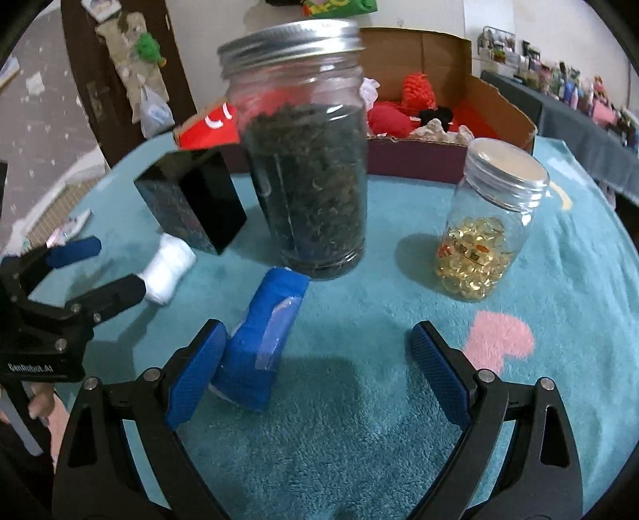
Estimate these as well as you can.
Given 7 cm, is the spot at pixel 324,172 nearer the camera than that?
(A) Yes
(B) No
(B) No
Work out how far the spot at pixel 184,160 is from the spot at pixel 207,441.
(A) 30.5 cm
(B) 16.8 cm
(B) 16.8 cm
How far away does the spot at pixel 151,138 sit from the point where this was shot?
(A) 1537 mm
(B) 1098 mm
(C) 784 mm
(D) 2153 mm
(B) 1098 mm
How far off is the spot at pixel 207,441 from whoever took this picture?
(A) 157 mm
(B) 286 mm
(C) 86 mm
(C) 86 mm
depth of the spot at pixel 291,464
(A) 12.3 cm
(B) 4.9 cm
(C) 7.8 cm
(C) 7.8 cm
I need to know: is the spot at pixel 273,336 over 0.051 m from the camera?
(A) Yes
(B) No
(A) Yes
